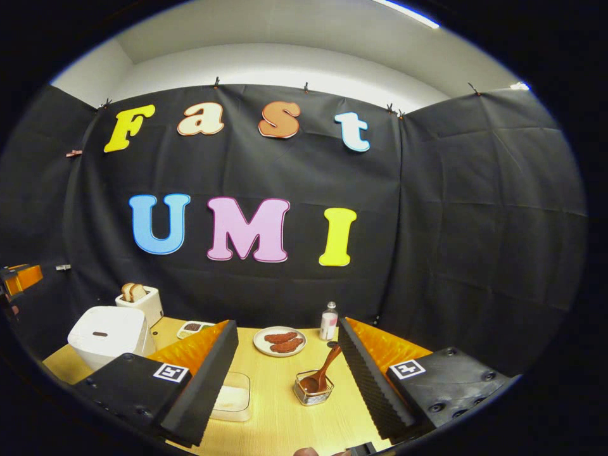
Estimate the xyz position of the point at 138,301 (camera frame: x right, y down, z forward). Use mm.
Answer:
(-639, 328, 542)

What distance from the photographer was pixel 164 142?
746 millimetres

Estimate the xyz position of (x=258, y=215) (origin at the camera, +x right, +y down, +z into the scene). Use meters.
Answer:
(-0.200, -0.065, 0.871)

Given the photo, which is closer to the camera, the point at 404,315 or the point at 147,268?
the point at 147,268

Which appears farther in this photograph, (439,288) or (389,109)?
(389,109)

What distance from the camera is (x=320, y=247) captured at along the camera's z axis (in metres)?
0.930

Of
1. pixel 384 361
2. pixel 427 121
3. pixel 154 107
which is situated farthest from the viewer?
pixel 427 121

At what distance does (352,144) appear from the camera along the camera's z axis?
3.210ft

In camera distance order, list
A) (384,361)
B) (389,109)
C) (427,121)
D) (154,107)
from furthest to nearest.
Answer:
(389,109), (427,121), (154,107), (384,361)

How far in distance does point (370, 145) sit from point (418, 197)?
0.414 meters

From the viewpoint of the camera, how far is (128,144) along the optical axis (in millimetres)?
662

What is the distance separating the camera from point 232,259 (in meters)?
0.850

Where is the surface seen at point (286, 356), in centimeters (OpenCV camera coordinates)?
(-4.9, 51.5, 57.9)

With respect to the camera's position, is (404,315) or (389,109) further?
(389,109)

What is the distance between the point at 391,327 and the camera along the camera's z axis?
0.901 m

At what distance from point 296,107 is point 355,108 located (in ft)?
1.233

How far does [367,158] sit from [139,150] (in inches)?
47.27

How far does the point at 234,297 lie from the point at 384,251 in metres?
0.792

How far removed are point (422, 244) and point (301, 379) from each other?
840 millimetres

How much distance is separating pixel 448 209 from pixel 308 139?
776 mm

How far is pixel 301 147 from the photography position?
3.009 feet

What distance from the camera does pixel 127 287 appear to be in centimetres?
55.1

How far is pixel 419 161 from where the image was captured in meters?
0.936
